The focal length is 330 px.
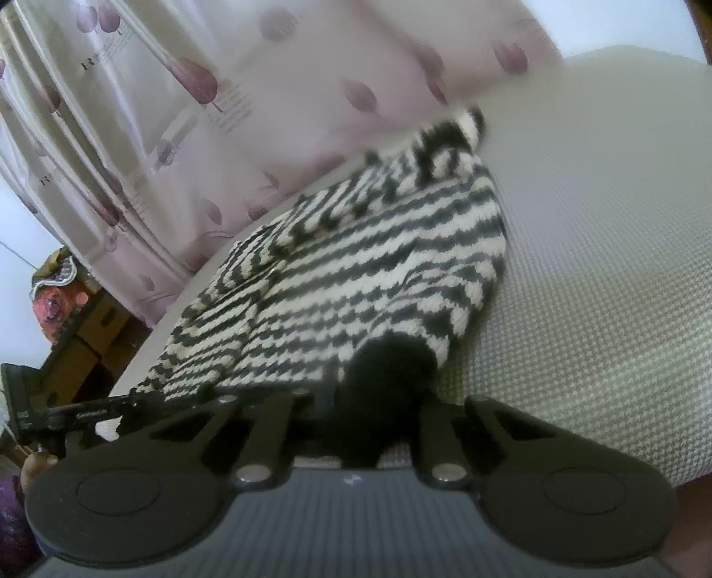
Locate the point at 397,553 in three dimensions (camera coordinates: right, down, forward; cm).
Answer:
(0.7, 3.8, 3.8)

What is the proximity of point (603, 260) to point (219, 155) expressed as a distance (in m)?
0.825

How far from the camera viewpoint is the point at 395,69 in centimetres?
52.0

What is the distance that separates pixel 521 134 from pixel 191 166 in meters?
0.794

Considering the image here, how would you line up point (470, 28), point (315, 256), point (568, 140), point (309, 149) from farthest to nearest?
point (309, 149), point (470, 28), point (315, 256), point (568, 140)

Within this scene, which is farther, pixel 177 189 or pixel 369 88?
pixel 177 189

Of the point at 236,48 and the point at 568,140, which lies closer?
the point at 568,140

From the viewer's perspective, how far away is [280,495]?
5.0cm

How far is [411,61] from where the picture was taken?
0.500 metres

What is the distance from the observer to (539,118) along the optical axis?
0.932ft

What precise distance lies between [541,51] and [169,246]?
3.493 feet

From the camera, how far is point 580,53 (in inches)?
15.00

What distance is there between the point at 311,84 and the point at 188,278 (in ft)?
2.315

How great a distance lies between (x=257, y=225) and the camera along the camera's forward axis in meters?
0.773

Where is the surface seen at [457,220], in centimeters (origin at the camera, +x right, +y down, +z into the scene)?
(7.4, -5.1, 21.9)

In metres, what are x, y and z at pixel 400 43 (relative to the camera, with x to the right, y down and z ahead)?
(0.091, -0.463, 0.480)

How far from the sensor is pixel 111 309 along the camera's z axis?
105.6 cm

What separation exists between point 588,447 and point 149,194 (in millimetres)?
1024

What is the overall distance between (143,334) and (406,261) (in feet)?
4.246

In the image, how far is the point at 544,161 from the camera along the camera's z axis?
8.72 inches

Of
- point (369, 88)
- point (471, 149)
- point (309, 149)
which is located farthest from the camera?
point (309, 149)

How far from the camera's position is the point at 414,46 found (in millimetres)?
460

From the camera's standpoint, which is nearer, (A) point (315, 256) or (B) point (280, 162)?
(A) point (315, 256)
